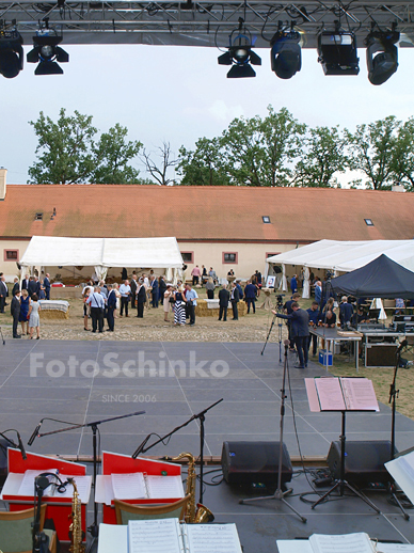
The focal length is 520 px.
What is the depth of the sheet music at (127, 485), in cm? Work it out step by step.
Edge pixels: (112, 485), (145, 485)
Actual span ≈ 28.6 cm
Span in pixels = 145 − 112 = 33 px
Distance from the camera = focal length × actual span / span in pixels = 520 × 28.6 / 33 = 450.7 cm
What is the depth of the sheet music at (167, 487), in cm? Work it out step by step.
Edge pixels: (146, 486), (183, 486)
Actual span ≈ 31.1 cm
Span in pixels = 183 − 146 = 37 px
Distance from the camera = focal length × actual span / span in pixels = 520 × 31.1 / 37 = 437.1 cm
